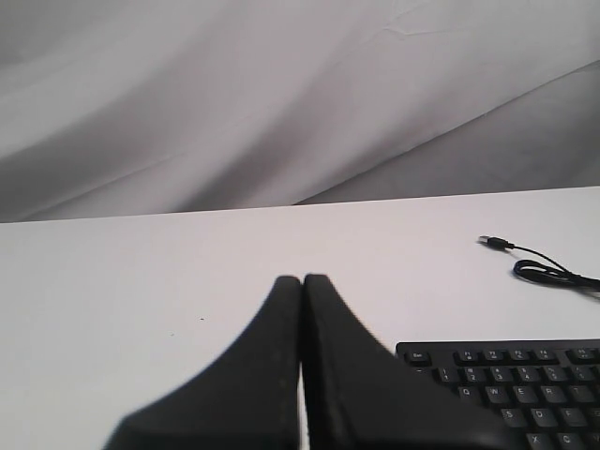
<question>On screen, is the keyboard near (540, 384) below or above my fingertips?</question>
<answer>Below.</answer>
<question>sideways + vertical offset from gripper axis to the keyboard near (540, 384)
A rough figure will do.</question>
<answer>0.15m to the right, 0.14m down.</answer>
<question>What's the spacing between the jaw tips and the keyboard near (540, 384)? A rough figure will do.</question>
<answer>About 0.24m.</answer>
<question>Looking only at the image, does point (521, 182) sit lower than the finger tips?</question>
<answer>No.</answer>
